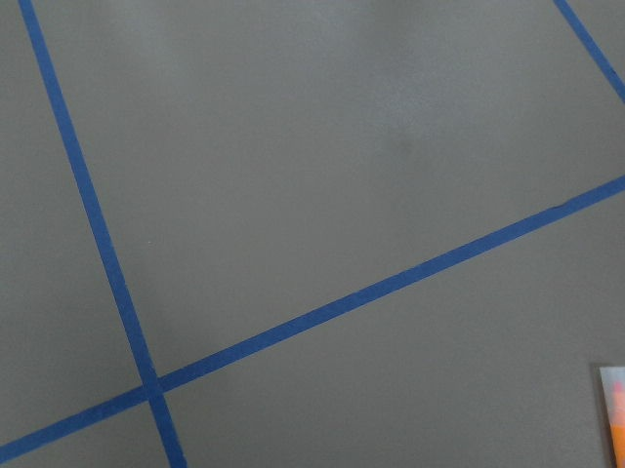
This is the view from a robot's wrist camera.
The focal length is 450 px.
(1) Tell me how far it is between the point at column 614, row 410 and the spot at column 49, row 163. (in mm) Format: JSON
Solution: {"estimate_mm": 427}
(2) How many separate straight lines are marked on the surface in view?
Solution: Three straight lines are in view.
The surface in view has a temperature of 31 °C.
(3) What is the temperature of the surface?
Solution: The surface is at 31 °C.
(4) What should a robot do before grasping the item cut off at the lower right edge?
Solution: It should move the camera to the right and down to see the whole item before choosing where to grip it.
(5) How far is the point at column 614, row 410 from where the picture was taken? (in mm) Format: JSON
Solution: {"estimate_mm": 295}
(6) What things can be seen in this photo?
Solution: Grey surface, blue lines, partly visible orange-and-white object
